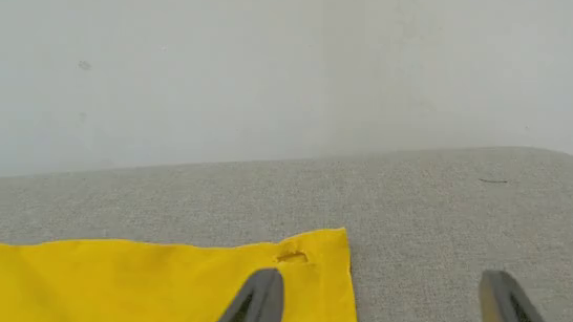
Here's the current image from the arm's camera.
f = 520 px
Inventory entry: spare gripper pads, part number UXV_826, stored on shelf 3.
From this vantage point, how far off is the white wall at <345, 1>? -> It's about 48.3 centimetres away.
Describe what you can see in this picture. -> A bright yellow piece of fabric lies on a grey textured surface in front of a pale wall, with two dark gripper fingertips at the bottom edge.
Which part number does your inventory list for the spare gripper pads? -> The part number listed for the spare gripper pads is UXV_826.
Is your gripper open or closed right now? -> My gripper is open.
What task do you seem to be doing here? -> Probably handling or folding a cloth
